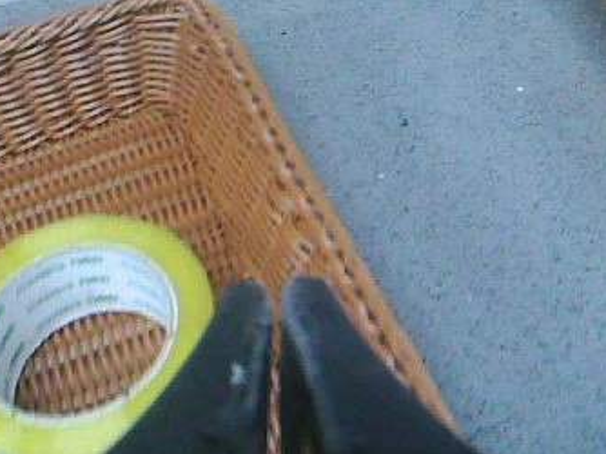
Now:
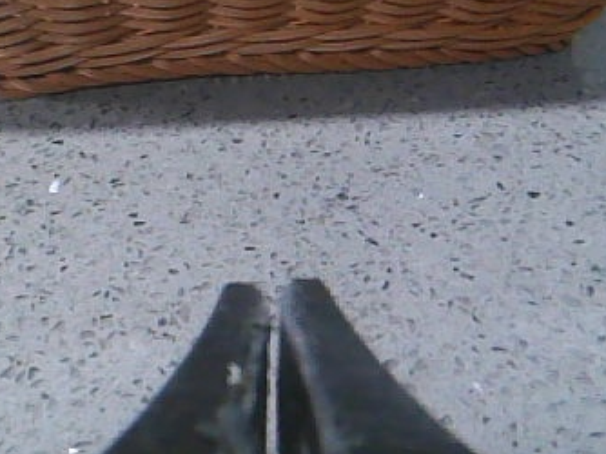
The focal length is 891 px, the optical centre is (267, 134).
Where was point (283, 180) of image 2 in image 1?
out of view
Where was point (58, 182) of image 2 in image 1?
out of view
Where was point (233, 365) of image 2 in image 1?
on the gripper
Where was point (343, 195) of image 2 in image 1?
out of view
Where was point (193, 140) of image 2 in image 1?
out of view
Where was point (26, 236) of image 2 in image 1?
out of view
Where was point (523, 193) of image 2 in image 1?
out of view
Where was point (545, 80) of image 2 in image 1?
out of view
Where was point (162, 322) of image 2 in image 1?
out of view
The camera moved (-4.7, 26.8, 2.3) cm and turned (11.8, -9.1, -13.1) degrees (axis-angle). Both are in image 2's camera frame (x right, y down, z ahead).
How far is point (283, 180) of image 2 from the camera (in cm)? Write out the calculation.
Same point in image 1: out of view, so can't triangulate
Depth ≈ 21.5 cm
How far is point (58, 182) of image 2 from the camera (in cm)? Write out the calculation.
Same point in image 1: out of view, so can't triangulate
Depth ≈ 21.5 cm
